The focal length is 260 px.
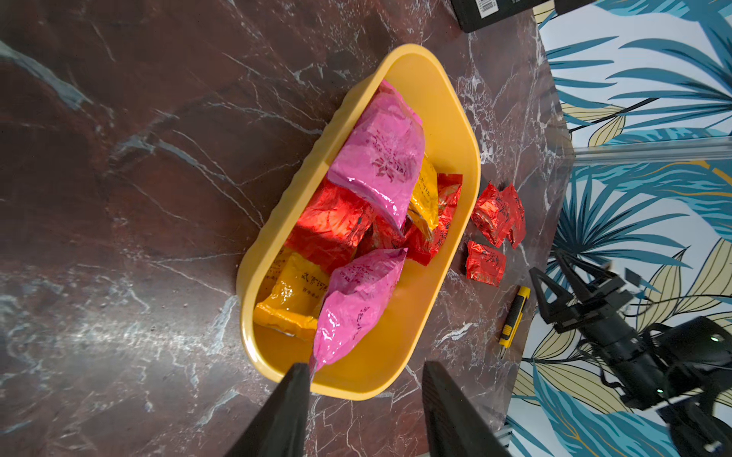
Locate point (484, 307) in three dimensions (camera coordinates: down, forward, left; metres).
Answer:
(0.136, 0.469, -0.219)

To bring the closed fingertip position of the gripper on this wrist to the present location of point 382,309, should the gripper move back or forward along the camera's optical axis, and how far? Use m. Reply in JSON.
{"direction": "forward", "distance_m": 0.090}

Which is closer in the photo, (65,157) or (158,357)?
(65,157)

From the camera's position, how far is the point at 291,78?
19.8 cm

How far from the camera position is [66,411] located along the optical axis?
0.470 feet

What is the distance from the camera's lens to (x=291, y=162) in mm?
206

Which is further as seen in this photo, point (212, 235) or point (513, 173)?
point (513, 173)

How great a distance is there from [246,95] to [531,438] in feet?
2.916

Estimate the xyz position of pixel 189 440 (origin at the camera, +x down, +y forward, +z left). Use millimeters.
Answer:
(144, 185, 127)

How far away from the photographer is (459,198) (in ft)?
0.892

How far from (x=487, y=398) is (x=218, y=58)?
0.670m

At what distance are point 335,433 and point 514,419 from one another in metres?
0.638

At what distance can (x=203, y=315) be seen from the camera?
0.591ft

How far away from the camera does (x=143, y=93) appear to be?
0.480 ft

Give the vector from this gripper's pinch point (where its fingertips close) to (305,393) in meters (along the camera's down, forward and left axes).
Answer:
(0.003, -0.007, 0.021)

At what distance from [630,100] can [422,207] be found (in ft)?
2.258

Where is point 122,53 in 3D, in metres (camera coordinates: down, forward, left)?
(-0.089, 0.139, 0.132)

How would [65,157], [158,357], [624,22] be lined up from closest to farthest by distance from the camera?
[65,157] → [158,357] → [624,22]

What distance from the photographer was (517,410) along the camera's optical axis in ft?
2.207

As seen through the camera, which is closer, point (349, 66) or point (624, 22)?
point (349, 66)

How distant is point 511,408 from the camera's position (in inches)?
26.85

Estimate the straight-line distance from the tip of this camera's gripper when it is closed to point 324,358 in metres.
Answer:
0.061

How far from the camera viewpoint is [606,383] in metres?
0.555

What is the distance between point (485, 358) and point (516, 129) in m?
0.409

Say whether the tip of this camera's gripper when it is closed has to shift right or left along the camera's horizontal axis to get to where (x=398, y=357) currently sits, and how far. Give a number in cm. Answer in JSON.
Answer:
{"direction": "right", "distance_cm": 3.0}

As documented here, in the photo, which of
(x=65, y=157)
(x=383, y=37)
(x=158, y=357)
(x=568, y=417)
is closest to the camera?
(x=65, y=157)

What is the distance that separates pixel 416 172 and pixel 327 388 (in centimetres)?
14.7
